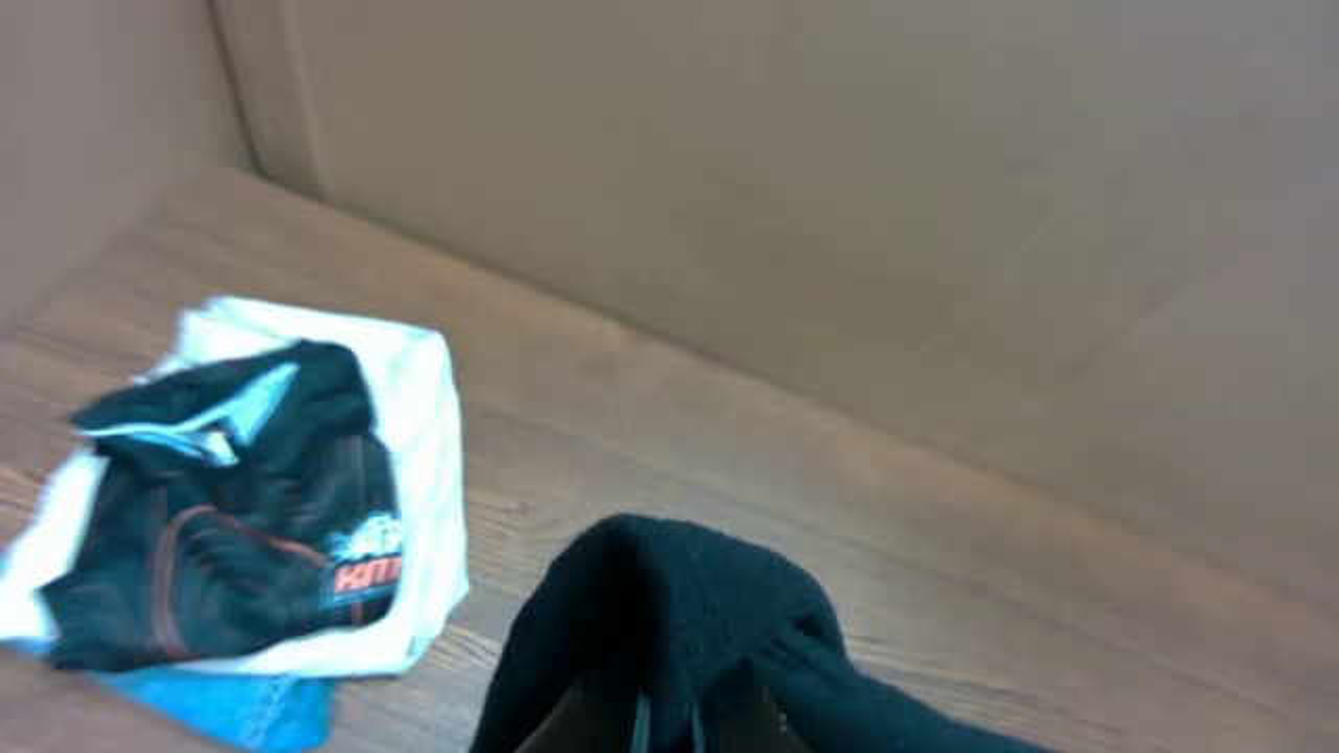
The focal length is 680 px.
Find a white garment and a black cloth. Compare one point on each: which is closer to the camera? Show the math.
White garment: pixel (239, 327), depth ≈ 56.2 cm
Black cloth: pixel (239, 494), depth ≈ 45.2 cm
Compare the depths: 45.2 < 56.2
Closer: black cloth
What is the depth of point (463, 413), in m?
0.661
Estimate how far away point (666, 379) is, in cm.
75.4
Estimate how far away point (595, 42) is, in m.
0.542
